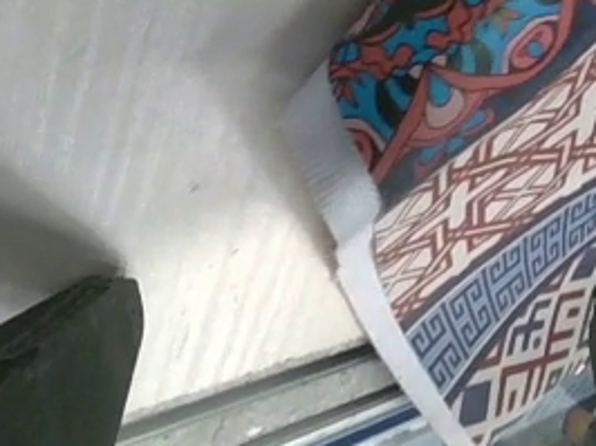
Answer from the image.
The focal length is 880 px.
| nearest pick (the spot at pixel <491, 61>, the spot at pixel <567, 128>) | the spot at pixel <491, 61> |
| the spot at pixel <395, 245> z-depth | 19.6 centimeters |
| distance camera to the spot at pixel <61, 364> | 9.9 centimeters |
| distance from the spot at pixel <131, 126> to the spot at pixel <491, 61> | 5.4 centimeters |
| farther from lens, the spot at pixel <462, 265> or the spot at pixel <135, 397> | the spot at pixel <462, 265> |
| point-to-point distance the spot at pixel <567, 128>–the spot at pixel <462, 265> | 4.8 centimeters |
